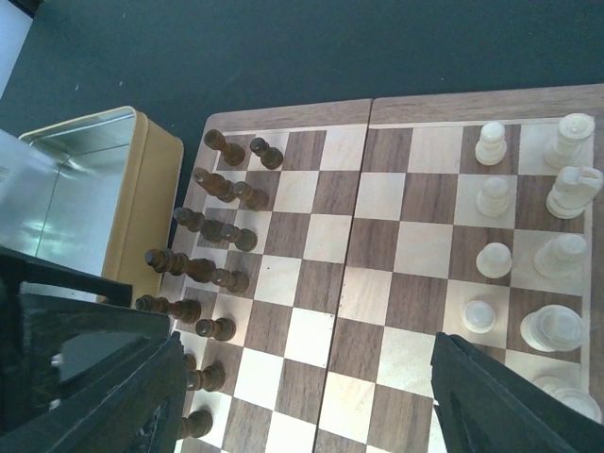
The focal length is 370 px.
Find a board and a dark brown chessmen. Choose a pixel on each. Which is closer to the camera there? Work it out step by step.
Board: pixel (372, 231), depth ≈ 22.2 cm
Dark brown chessmen: pixel (233, 155), depth ≈ 27.5 cm
Comparison: 22.2 < 27.5
Closer to the camera: board
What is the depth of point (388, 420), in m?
0.190
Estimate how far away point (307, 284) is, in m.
0.230
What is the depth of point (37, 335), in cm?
13.9
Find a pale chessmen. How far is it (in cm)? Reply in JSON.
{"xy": [578, 184], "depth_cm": 15.4}
